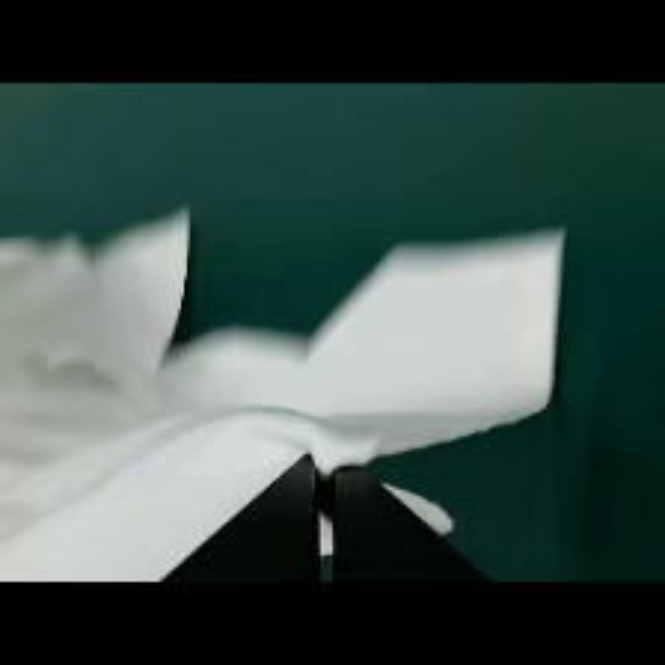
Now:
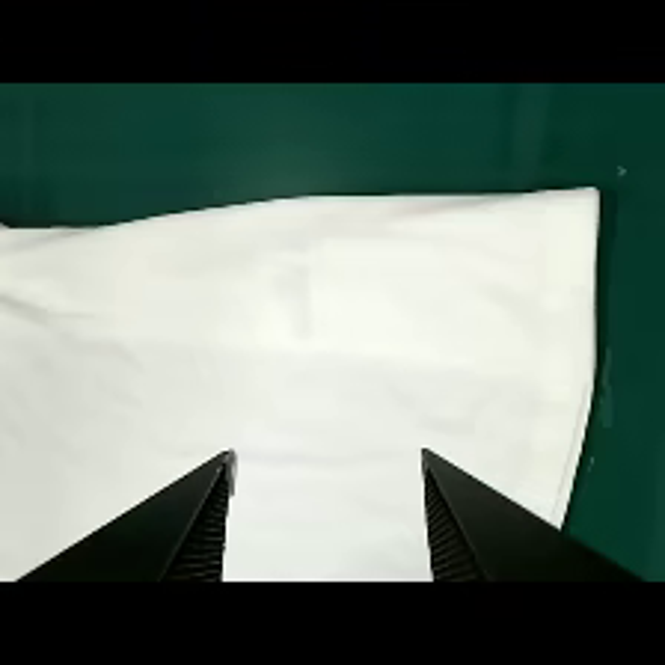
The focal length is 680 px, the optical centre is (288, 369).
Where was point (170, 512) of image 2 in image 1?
on the gripper
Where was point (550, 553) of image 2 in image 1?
on the gripper
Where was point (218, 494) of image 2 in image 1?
on the gripper
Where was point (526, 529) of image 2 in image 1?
on the gripper
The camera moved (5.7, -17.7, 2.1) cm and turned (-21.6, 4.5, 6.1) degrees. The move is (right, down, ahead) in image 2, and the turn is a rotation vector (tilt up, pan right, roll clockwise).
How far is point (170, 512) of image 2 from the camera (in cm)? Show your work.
In image 1: it moves with the camera, so can't triangulate
Depth ≈ 12.9 cm
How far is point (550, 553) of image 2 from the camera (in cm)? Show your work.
In image 1: it moves with the camera, so can't triangulate
Depth ≈ 11.4 cm
